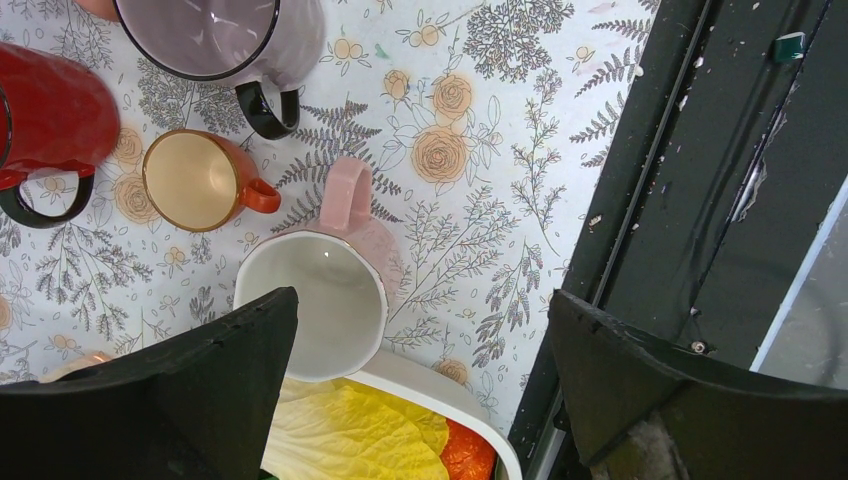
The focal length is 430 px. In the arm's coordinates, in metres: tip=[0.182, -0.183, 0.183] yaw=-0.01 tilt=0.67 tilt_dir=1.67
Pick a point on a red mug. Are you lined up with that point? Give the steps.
Red mug: at (50, 110)
Where the gripper would land if lowered vertically: (442, 221)
Error right in the image: about -0.238 m
Error up in the image: about 0.075 m
Image right, in the arm's axes = (cos(yaw), sin(yaw)) = (cos(-0.01), sin(-0.01)) = (1.000, -0.010)
Image up, in the arm's axes = (-sin(yaw), cos(yaw)) = (0.010, 1.000)
Move = error right * image right + error up * image up = -0.238 * (1.000, -0.010) + 0.075 * (0.010, 1.000) = (-0.237, 0.077) m
New position = tip + move = (0.182, -0.183) + (-0.237, 0.077) = (-0.055, -0.106) m
Distance to move = sqrt((-0.237)^2 + 0.077^2) = 0.249 m
Lined up (within 0.02 m)? 0.249 >= 0.02, so no
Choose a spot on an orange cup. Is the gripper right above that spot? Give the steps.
Orange cup: at (196, 181)
Where the gripper would land if lowered vertically: (442, 221)
Error right in the image: about -0.154 m
Error up in the image: about 0.031 m
Image right, in the arm's axes = (cos(yaw), sin(yaw)) = (cos(-0.01), sin(-0.01)) = (1.000, -0.010)
Image up, in the arm's axes = (-sin(yaw), cos(yaw)) = (0.010, 1.000)
Move = error right * image right + error up * image up = -0.154 * (1.000, -0.010) + 0.031 * (0.010, 1.000) = (-0.154, 0.033) m
New position = tip + move = (0.182, -0.183) + (-0.154, 0.033) = (0.028, -0.150) m
Distance to move = sqrt((-0.154)^2 + 0.033^2) = 0.157 m
Lined up (within 0.02 m)? 0.157 >= 0.02, so no
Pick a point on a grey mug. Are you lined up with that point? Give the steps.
Grey mug: at (215, 35)
Where the gripper would land if lowered vertically: (442, 221)
Error right in the image: about -0.160 m
Error up in the image: about 0.130 m
Image right, in the arm's axes = (cos(yaw), sin(yaw)) = (cos(-0.01), sin(-0.01)) = (1.000, -0.010)
Image up, in the arm's axes = (-sin(yaw), cos(yaw)) = (0.010, 1.000)
Move = error right * image right + error up * image up = -0.160 * (1.000, -0.010) + 0.130 * (0.010, 1.000) = (-0.159, 0.132) m
New position = tip + move = (0.182, -0.183) + (-0.159, 0.132) = (0.023, -0.051) m
Distance to move = sqrt((-0.159)^2 + 0.132^2) = 0.207 m
Lined up (within 0.02 m)? 0.207 >= 0.02, so no
